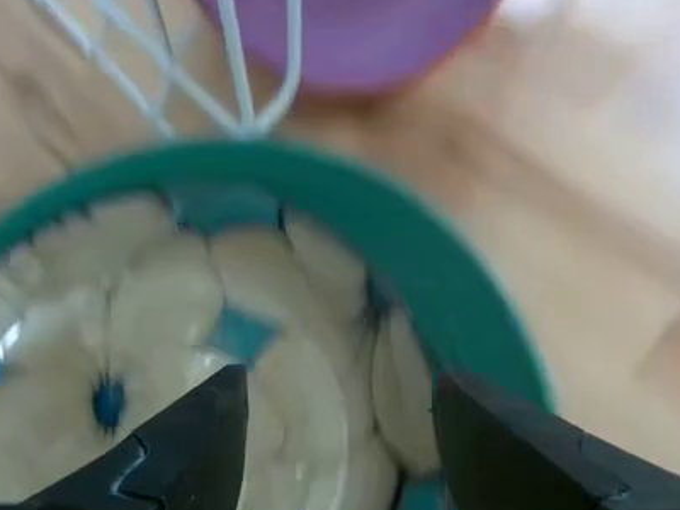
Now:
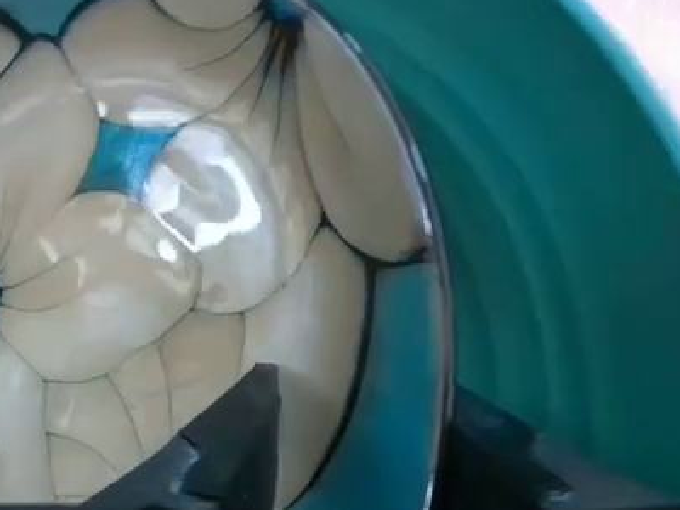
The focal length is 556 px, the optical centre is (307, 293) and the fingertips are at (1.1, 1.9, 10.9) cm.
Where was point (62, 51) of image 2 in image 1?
[208, 245]
